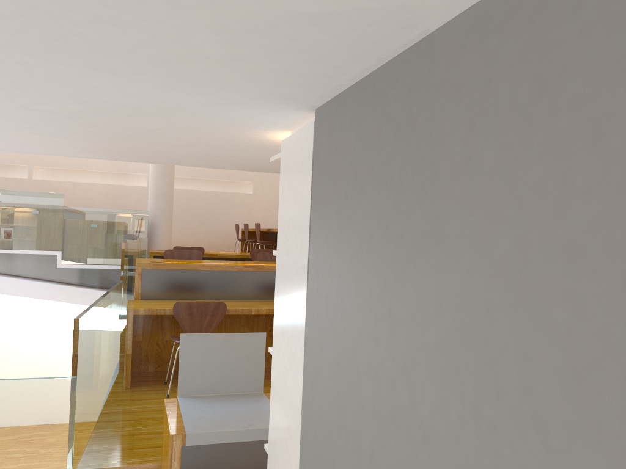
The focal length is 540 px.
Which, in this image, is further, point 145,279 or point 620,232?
point 145,279

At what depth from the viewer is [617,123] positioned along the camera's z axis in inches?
20.9

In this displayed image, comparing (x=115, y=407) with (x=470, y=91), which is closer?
(x=470, y=91)

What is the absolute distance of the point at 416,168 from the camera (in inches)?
35.9

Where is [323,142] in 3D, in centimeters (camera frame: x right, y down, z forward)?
(3, -23, 138)

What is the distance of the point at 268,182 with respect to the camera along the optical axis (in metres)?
11.9

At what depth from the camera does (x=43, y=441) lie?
2530mm

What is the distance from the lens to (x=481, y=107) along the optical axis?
0.74 meters

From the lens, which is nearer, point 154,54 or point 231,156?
point 154,54

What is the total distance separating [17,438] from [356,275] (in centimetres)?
217

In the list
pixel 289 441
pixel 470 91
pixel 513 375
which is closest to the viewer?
pixel 513 375

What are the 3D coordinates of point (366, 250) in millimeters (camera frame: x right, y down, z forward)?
(108, 31, 1092)

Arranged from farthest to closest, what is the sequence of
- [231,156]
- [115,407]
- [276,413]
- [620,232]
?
[115,407]
[231,156]
[276,413]
[620,232]

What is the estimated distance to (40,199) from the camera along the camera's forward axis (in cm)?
709

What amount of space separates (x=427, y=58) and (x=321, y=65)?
0.26 m

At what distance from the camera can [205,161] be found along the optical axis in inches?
104

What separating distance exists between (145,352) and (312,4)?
4244mm

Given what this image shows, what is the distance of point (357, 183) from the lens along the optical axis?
1.15 metres

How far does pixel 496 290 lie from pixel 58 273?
7679mm

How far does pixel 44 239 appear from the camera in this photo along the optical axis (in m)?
7.12

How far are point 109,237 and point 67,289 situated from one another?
0.87 meters

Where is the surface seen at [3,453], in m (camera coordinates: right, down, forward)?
(-1.41, 1.00, 2.48)

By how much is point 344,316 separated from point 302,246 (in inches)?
14.6
